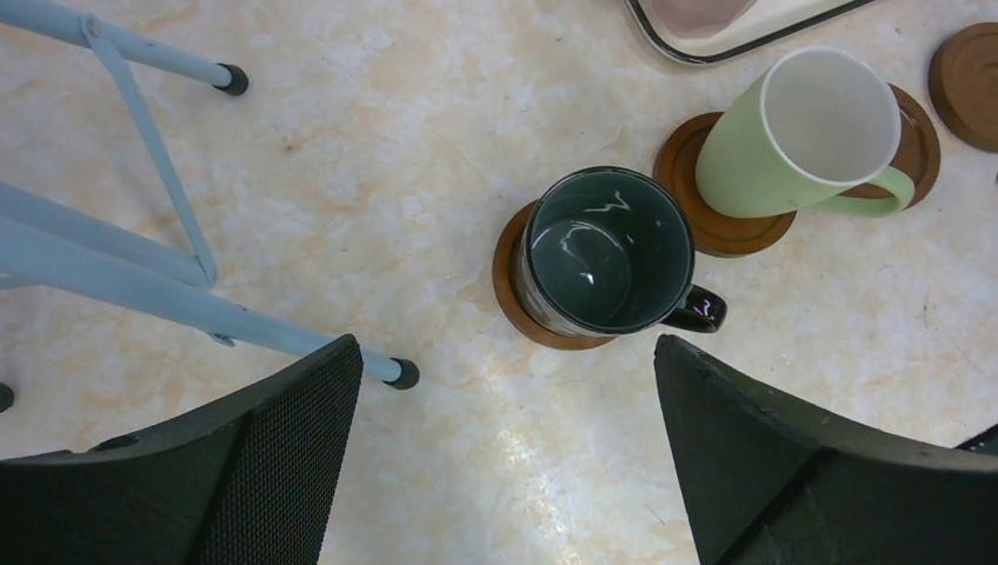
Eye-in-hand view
Is it the pale green cup at pixel 805,135 or the dark grey-green cup at pixel 604,253 that is farther from the gripper's fingertips? Answer in JSON. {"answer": "pale green cup"}
Which way, up or down in the image, would the pale green cup at pixel 805,135 have to slide to end up at the handle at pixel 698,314? Answer in JSON. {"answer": "down"}
To place the handle at the horizontal centre of the image, should we move it left or right? Answer in JSON. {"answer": "left"}
